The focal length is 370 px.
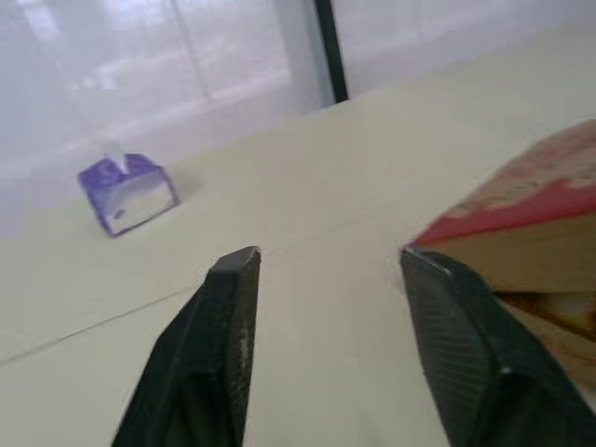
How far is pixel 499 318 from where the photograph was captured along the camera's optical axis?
0.066 m

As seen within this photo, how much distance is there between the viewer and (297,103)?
0.856 m

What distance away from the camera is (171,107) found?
0.763 meters

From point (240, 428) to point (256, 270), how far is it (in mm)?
41

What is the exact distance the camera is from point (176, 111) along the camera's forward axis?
2.525ft

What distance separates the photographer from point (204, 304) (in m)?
0.069

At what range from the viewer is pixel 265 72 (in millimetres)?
808

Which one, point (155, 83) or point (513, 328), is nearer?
point (513, 328)

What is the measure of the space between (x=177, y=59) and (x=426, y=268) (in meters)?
0.785

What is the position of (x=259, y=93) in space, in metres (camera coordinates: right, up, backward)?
(-0.094, 0.287, -0.820)

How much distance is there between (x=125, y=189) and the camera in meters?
0.493

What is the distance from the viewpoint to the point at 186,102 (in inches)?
30.38

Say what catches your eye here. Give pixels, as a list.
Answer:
- box [531, 251]

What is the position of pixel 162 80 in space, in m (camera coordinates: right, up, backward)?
(-0.282, 0.286, -0.737)

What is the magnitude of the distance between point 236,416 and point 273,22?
84.8 centimetres

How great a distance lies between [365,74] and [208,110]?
14.83 inches

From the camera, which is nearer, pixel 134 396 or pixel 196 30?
pixel 134 396
